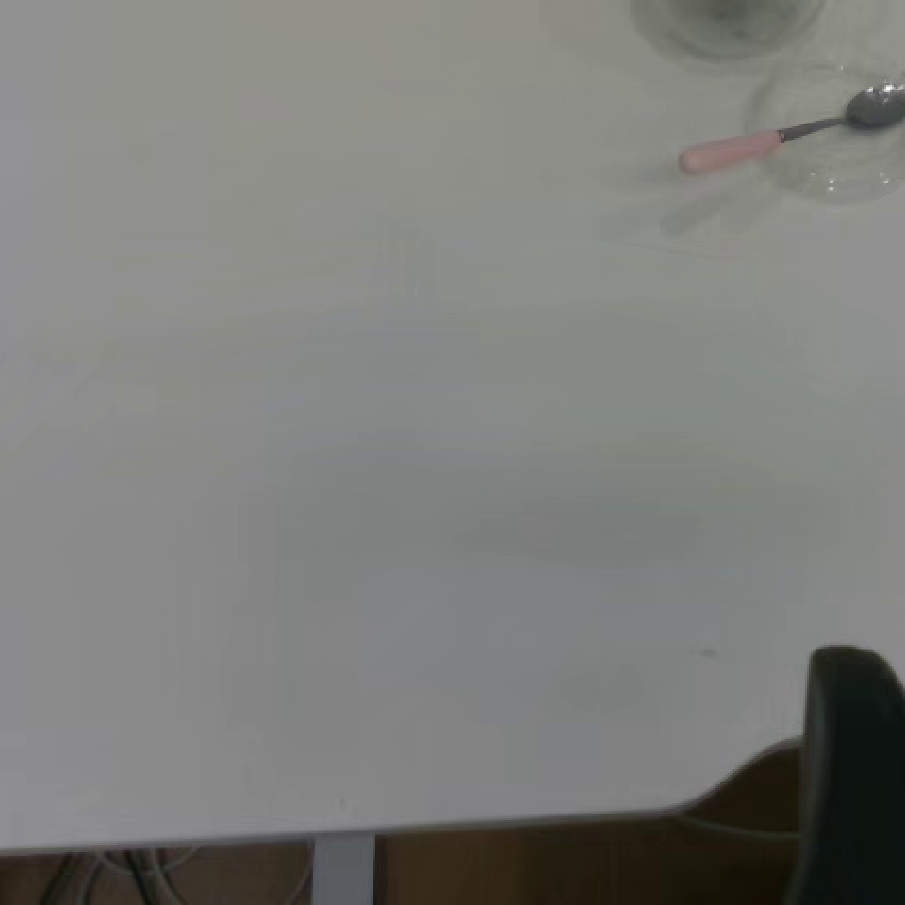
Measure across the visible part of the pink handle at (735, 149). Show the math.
Physical span: about 5.3 cm
Edges: (679, 164), (780, 139)
Span in pixels = sqrt((780 - 679)^2 + (164 - 139)^2) = 104 px
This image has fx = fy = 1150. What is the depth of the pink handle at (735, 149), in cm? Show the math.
Distance = focal length * physical span / span in pixels = 1150 * 5.3 / 104 = 58.6 cm
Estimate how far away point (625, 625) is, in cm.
47.7
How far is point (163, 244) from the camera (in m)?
0.555
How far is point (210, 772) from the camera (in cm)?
45.1
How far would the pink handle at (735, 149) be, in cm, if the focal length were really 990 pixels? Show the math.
Distance = focal length * physical span / span in pixels = 990 * 5.3 / 104 = 50.5 cm
